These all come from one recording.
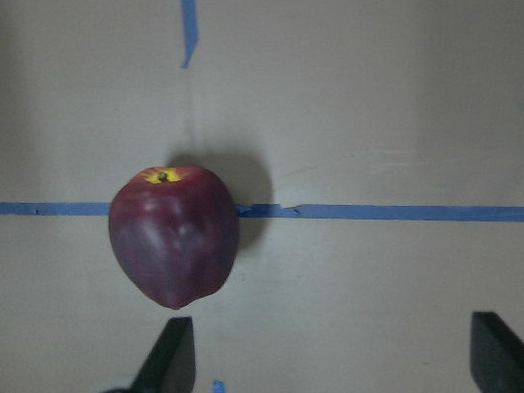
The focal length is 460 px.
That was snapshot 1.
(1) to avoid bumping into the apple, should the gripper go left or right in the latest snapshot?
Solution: right
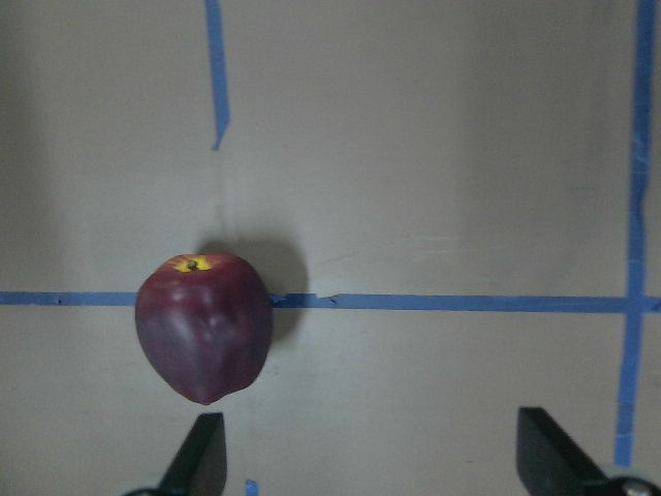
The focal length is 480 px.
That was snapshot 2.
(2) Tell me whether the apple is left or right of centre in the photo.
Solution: left
